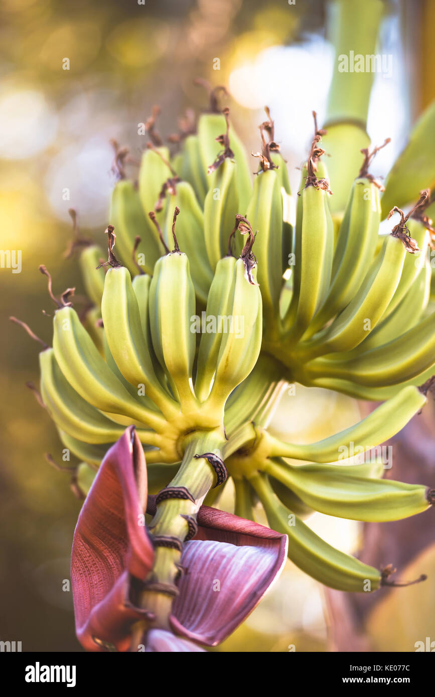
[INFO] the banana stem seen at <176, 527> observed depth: 552mm
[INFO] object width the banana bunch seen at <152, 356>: 192mm
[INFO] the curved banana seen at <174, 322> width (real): 32mm
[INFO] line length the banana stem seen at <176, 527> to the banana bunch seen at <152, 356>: 149mm
